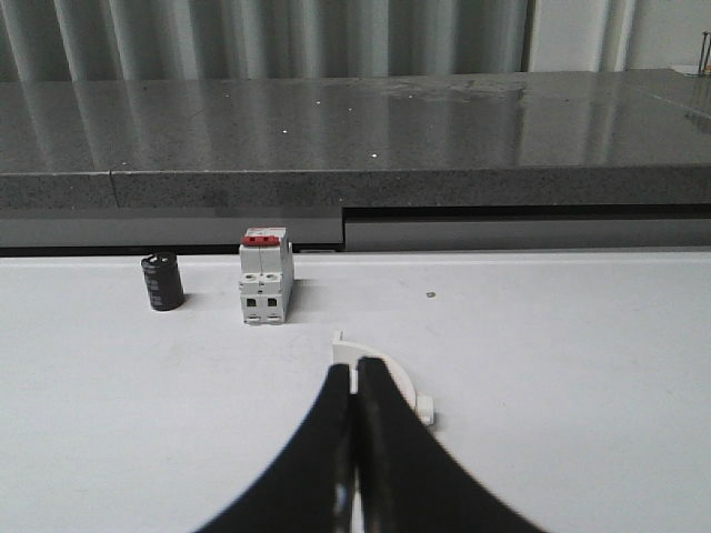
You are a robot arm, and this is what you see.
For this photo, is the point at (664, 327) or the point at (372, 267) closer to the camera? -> The point at (664, 327).
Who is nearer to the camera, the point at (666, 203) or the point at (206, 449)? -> The point at (206, 449).
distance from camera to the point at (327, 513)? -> 6.4 cm.
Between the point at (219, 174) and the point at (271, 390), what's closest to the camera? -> The point at (271, 390).
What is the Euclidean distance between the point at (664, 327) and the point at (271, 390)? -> 32.1 cm.
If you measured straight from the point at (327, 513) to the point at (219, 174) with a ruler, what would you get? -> 50.6 cm.
